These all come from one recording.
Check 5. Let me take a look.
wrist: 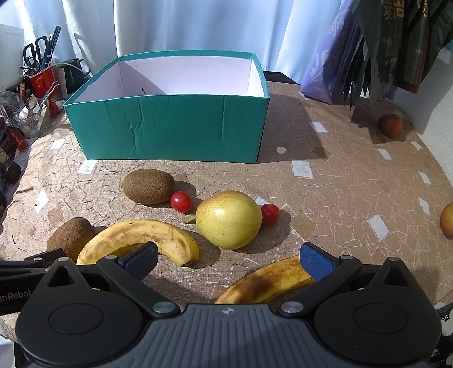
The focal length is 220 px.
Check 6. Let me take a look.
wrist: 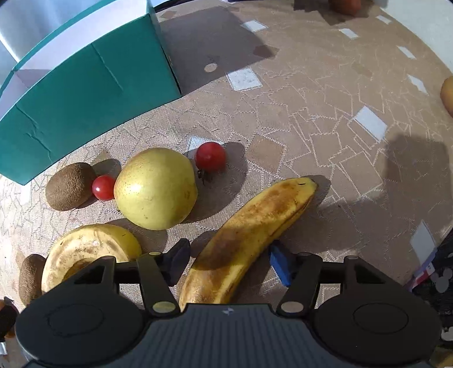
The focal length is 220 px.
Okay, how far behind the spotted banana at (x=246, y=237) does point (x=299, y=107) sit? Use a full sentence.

Behind the spotted banana at (x=246, y=237), at a greater camera distance, sits point (x=299, y=107), by 7.1 cm.

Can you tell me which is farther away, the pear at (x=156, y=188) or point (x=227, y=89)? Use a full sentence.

Of the two, the pear at (x=156, y=188) and point (x=227, y=89), the farther is point (x=227, y=89).

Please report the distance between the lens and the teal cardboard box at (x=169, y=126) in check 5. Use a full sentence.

The depth of the teal cardboard box at (x=169, y=126) in check 5 is 27.1 cm.

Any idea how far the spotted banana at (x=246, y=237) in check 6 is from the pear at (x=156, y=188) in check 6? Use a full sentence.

A string stretched from the spotted banana at (x=246, y=237) in check 6 to the pear at (x=156, y=188) in check 6 would measure 6.6 cm.

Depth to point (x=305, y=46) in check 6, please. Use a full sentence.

The distance between the lens and point (x=305, y=46) in check 6 is 25.1 cm.

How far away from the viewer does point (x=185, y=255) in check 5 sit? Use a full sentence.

Point (x=185, y=255) in check 5 appears at a camera distance of 20.0 cm.

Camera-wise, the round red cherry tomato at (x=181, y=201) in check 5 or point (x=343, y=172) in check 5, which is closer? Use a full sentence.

Of the round red cherry tomato at (x=181, y=201) in check 5 and point (x=343, y=172) in check 5, the shallower in depth is the round red cherry tomato at (x=181, y=201) in check 5.

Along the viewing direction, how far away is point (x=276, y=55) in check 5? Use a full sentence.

Point (x=276, y=55) in check 5 has a depth from the camera of 58.0 cm.

